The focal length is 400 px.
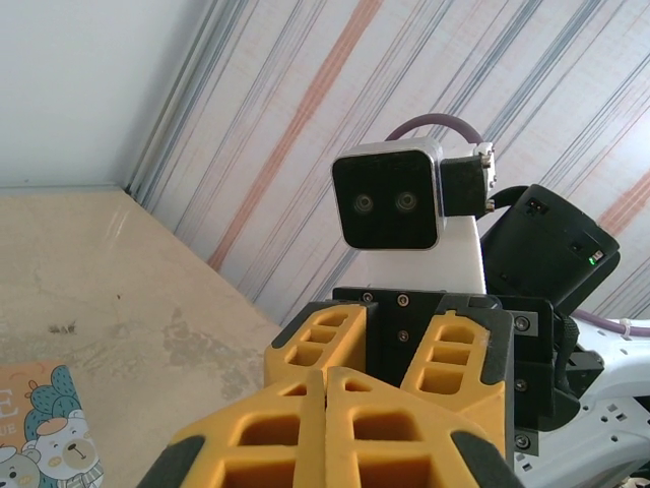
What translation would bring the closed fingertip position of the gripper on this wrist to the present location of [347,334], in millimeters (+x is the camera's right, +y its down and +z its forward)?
(9, -2, 44)

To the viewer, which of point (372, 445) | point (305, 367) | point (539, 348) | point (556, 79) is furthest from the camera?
point (556, 79)

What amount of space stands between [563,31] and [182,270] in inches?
28.82

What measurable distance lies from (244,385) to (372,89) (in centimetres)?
53.1

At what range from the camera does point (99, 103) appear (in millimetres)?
754

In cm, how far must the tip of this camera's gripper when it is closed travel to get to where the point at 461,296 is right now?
7.8

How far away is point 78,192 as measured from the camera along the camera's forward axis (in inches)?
28.65

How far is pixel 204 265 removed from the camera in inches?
30.19

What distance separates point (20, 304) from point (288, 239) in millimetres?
443

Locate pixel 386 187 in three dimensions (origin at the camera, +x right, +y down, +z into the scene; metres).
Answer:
(0.026, -0.021, 0.158)

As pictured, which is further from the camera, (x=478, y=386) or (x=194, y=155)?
(x=194, y=155)

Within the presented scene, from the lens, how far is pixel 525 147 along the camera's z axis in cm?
63.4

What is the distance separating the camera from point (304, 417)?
6.9 cm

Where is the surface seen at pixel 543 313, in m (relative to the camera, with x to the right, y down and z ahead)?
(0.086, 0.028, 0.152)

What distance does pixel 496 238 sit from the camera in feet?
0.730

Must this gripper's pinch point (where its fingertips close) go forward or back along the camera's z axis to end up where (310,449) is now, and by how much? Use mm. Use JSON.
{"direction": "back", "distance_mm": 34}

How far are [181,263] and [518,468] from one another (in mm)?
597

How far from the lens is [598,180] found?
2.000 ft

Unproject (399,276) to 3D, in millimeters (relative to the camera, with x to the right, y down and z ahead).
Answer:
(34, 15, 172)

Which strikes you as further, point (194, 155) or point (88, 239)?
point (194, 155)

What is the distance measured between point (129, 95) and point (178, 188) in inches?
8.20

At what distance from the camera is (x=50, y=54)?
2.046 ft

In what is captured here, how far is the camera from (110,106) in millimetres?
778

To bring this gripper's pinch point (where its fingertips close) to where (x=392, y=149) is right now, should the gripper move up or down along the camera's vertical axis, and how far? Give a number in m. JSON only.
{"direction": "up", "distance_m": 0.070}

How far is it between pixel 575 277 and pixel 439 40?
0.571 m

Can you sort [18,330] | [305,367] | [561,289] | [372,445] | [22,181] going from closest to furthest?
1. [372,445]
2. [305,367]
3. [561,289]
4. [18,330]
5. [22,181]

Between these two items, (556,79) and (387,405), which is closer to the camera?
(387,405)
